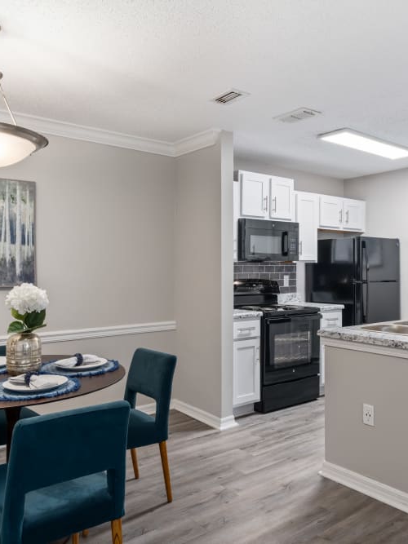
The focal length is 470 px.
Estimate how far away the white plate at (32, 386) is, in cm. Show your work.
Endpoints: (1, 383), (68, 382)
True size: about 28.7 cm
Apparent size = sqrt((68 - 1)^2 + (383 - 382)^2) = 67 px
Distance from the camera = focal length * true size / apparent size = 470 * 28.7 / 67 = 201.3 cm
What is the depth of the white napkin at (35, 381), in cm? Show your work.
Endpoints: (6, 382), (64, 381)
True size: about 25.9 cm
Apparent size = sqrt((64 - 6)^2 + (382 - 381)^2) = 58 px
Distance from the camera = focal length * true size / apparent size = 470 * 25.9 / 58 = 209.9 cm
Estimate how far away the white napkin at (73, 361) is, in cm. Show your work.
Endpoints: (54, 362), (106, 359)
True size: about 28.2 cm
Apparent size = sqrt((106 - 54)^2 + (362 - 359)^2) = 52 px
Distance from the camera = focal length * true size / apparent size = 470 * 28.2 / 52 = 254.9 cm
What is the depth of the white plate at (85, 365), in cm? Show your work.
Endpoints: (57, 368), (106, 358)
True size: about 26.3 cm
Apparent size = sqrt((106 - 57)^2 + (368 - 358)^2) = 50 px
Distance from the camera = focal length * true size / apparent size = 470 * 26.3 / 50 = 247.2 cm
